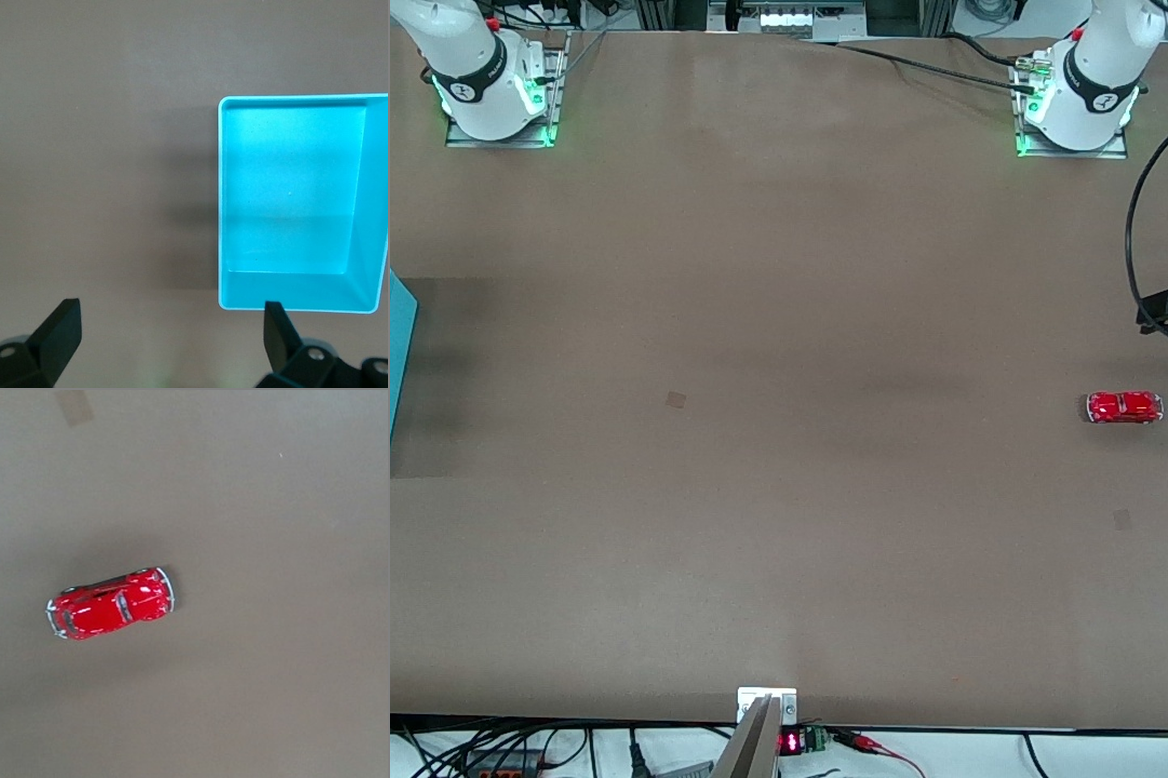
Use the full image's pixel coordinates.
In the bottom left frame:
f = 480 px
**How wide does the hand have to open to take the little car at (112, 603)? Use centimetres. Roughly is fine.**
5 cm

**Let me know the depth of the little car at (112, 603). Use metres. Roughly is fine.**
0.42 m

